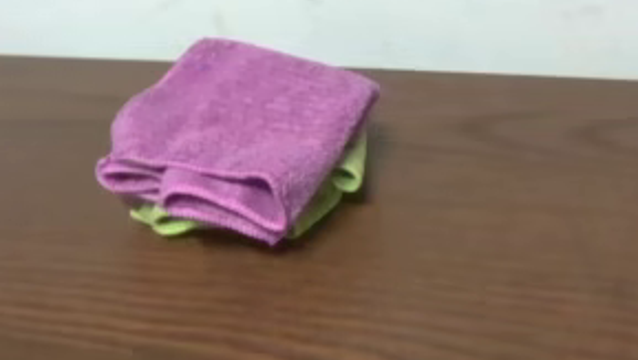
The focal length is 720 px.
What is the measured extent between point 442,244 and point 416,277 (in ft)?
0.111

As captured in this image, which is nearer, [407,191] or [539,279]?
[539,279]

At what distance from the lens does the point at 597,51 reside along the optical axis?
593 millimetres

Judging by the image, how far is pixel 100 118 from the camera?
58.3cm

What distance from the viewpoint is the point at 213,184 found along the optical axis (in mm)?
377

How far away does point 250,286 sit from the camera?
0.387 metres

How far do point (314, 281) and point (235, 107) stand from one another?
120mm

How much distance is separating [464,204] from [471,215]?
12 millimetres

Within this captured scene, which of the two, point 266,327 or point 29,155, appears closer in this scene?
point 266,327

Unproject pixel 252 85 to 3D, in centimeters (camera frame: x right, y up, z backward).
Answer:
(-3.8, 5.7, -45.8)

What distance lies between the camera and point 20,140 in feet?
1.844

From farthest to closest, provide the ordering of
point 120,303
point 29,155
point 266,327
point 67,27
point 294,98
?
point 67,27, point 29,155, point 294,98, point 120,303, point 266,327

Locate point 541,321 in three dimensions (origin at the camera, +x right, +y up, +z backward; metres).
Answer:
(0.111, -0.070, -0.341)

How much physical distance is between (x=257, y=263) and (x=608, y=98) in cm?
32.1

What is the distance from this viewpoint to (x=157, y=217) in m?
0.409

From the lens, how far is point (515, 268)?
1.241 feet

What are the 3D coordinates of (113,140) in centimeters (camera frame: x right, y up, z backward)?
(-10.9, 2.0, -41.5)

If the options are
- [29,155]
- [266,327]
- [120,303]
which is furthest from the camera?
[29,155]

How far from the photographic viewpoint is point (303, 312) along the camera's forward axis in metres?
0.365

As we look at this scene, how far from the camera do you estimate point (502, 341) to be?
33.2cm

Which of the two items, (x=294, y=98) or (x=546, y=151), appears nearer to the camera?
(x=294, y=98)

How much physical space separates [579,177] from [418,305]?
6.50 inches

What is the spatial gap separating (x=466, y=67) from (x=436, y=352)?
356 millimetres
